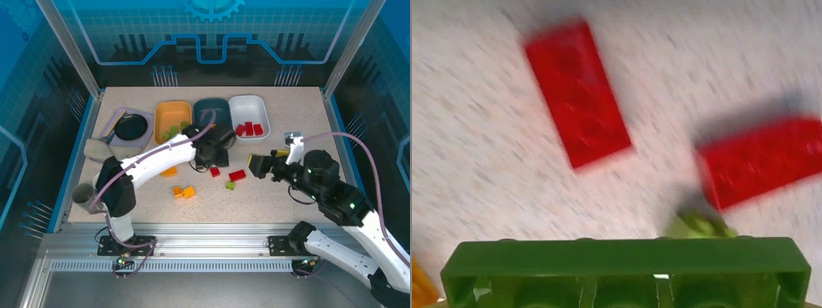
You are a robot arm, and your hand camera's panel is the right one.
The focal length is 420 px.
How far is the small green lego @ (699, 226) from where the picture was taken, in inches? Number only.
8.7
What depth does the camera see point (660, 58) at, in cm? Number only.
21.6
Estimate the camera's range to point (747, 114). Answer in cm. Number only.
22.8
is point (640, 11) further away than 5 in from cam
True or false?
True
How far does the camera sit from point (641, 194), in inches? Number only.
9.0
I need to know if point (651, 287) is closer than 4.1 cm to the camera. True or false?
False
